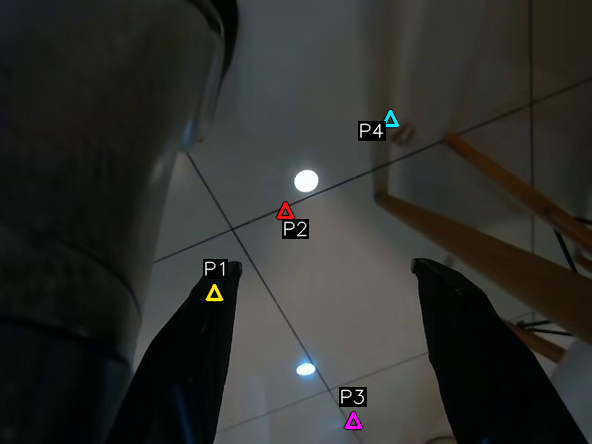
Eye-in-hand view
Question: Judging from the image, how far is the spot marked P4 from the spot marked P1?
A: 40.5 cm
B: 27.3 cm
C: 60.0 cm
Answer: C

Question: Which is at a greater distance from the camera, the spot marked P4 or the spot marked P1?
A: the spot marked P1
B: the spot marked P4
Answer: B

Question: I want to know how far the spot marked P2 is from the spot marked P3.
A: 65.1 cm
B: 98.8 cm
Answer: A

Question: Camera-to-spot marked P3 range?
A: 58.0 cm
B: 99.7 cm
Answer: B

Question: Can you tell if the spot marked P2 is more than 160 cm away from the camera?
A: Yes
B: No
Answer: B

